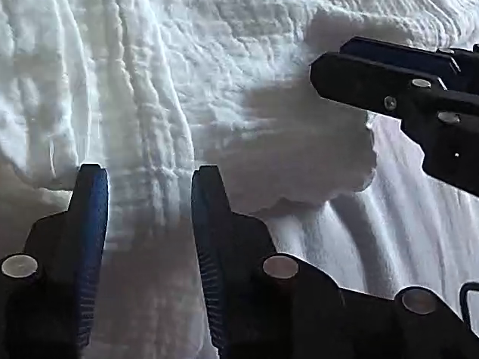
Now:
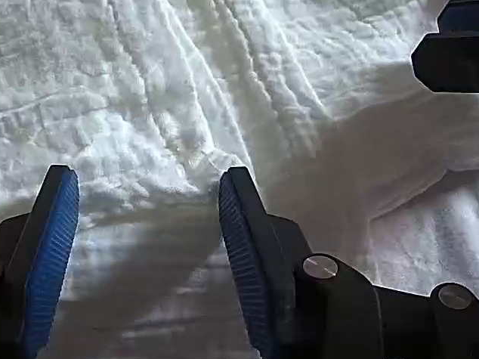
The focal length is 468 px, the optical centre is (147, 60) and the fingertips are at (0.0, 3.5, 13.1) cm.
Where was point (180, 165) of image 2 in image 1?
[30, 135]
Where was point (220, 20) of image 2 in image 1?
[102, 3]
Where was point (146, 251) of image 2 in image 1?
out of view
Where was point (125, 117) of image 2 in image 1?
out of view
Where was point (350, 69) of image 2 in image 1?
[213, 82]
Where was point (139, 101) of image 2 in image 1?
[5, 63]
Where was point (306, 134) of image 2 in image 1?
[160, 134]
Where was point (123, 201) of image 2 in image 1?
out of view
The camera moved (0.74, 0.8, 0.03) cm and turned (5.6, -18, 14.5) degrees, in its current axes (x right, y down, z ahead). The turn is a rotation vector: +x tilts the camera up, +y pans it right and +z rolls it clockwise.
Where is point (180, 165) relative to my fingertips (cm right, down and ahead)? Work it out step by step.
Same point in image 1: (30, 135)
Lens distortion: too large to triangulate
Estimated depth: about 13.6 cm
Right of the camera = (x - centre x) * depth / focal length = (180 - 147) * 13.6 / 468 = 1.0 cm
Down from the camera = (y - centre y) * depth / focal length = (165 - 60) * 13.6 / 468 = 3.1 cm
Offset = (right, down, depth) - fingertips = (1.0, 3.1, 13.6) - (0.0, 3.5, 13.1) = (1.0, -0.4, 0.5) cm
Is that point where the fingertips would close? maybe
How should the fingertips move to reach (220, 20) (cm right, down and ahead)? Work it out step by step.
Same point in image 1: (102, 3)
Lens distortion: small
Corrected for the turn = (102, 3) rotated by (-5.6, 18, -14.5) degrees = (242, 43)
Parallax in y = 43 - 20 = 23 px
Pixels from centre = 43 - 60 = -17 px
Depth = (focal length * move down - pixels from centre * move ahead) / parallax = (468 * 0.8 - (-17) * 0.03) / 23 = (374.4 - (-0.51)) / 23 = 374.91 / 23 = 16.3 cm
Right of the camera = (x - centre x) * depth / focal length = (220 - 147) * 16.3 / 468 = 2.5 cm
Down from the camera = (y - centre y) * depth / focal length = (20 - 60) * 16.3 / 468 = -1.4 cm
Offset = (right, down, depth) - fingertips = (2.5, -1.4, 16.3) - (0.0, 3.5, 13.1) = (2.5, -4.9, 3.2) cm
Is that point where the fingertips would close? no
